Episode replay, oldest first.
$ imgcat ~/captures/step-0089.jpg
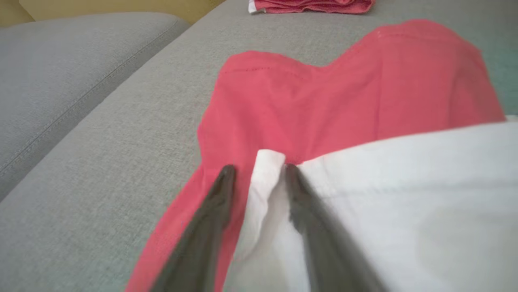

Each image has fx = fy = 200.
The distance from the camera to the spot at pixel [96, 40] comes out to 15.1 in.
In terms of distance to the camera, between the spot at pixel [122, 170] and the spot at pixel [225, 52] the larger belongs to the spot at pixel [225, 52].
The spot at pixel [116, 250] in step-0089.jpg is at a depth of 4.0 in.
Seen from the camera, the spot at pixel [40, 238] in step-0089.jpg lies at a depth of 4.6 in.
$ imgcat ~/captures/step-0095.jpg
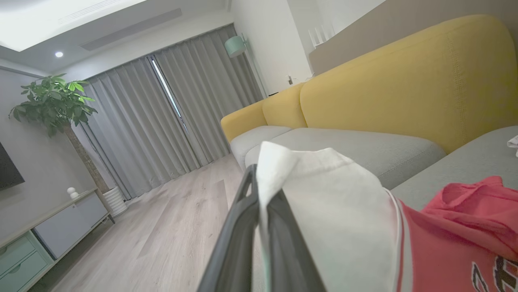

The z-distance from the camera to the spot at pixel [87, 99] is 101.5 in.
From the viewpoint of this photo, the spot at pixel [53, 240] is 60.3 in away.
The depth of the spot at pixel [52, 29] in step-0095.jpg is 83.2 in.
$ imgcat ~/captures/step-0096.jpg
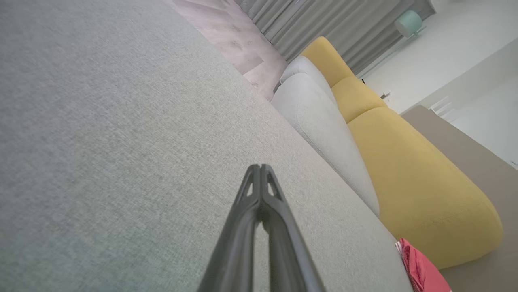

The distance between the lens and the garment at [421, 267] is 16.9 in.
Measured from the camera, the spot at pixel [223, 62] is 14.1 in away.
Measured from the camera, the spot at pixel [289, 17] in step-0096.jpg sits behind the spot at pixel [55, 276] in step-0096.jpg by 115.7 in.
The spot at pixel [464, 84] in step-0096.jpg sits 58.5 in from the camera.
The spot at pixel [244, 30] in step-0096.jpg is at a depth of 91.6 in.
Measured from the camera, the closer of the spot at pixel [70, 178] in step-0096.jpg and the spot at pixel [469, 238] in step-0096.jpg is the spot at pixel [70, 178] in step-0096.jpg.
